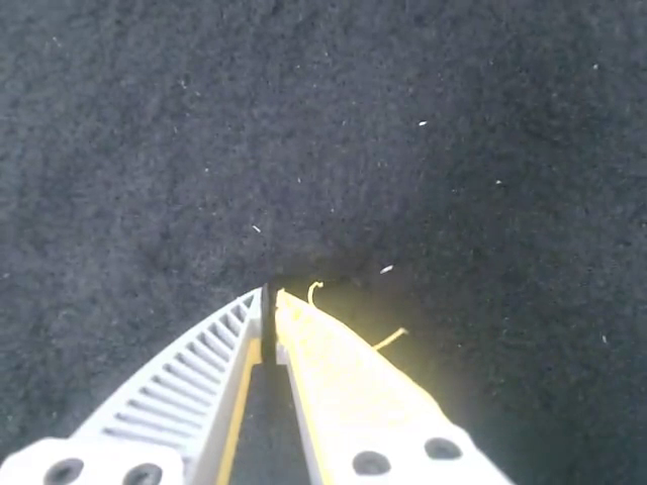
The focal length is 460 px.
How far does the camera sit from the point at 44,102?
13.7 cm

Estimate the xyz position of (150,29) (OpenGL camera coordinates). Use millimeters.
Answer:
(-49, 62, -139)

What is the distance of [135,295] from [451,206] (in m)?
0.096

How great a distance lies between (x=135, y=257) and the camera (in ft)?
0.441

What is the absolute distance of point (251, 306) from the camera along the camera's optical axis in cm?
11.9

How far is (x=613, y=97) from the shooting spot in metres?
0.142

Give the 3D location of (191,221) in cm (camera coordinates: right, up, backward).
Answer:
(-3.5, 0.4, -13.5)

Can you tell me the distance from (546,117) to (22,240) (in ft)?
0.525

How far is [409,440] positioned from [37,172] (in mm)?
125

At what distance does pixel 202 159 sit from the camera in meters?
0.137

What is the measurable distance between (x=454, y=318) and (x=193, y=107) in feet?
0.326

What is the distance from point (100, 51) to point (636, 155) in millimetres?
165

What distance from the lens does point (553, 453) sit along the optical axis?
13.3 cm

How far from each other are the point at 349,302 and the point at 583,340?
0.229ft

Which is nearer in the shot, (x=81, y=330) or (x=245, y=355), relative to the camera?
(x=245, y=355)

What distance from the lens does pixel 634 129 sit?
0.141m

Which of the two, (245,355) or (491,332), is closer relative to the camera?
(245,355)

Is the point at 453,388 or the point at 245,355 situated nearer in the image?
the point at 245,355

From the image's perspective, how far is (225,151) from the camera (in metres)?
0.137

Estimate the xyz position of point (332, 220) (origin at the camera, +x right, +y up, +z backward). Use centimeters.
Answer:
(0.6, 0.4, -13.6)

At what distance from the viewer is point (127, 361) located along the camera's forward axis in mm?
132
